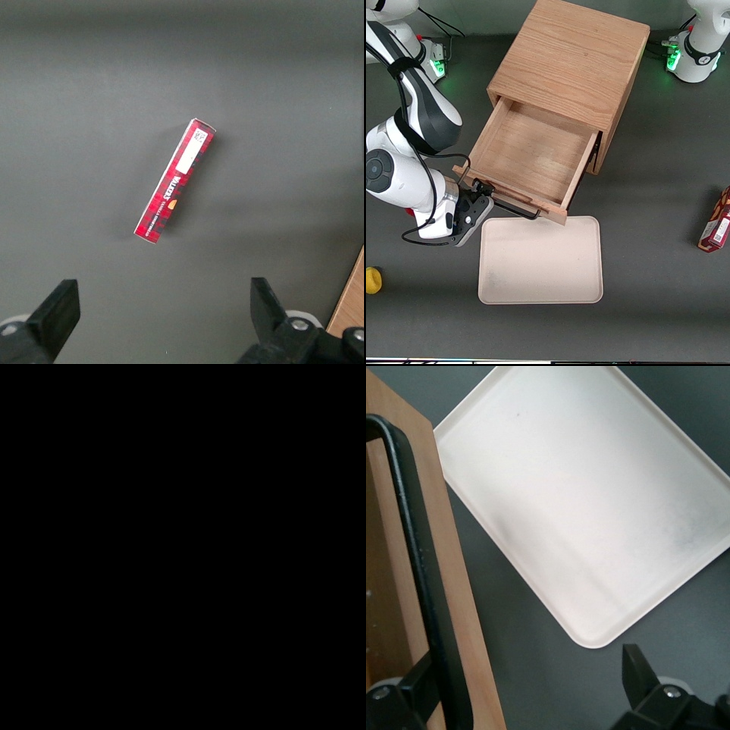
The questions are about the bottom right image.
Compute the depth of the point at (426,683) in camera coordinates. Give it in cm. 11.9 cm
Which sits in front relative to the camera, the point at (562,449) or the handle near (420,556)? the handle near (420,556)
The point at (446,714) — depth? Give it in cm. 12.1 cm
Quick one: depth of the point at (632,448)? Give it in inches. 14.7 in
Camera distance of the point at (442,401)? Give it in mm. 436 mm
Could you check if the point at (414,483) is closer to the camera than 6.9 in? yes
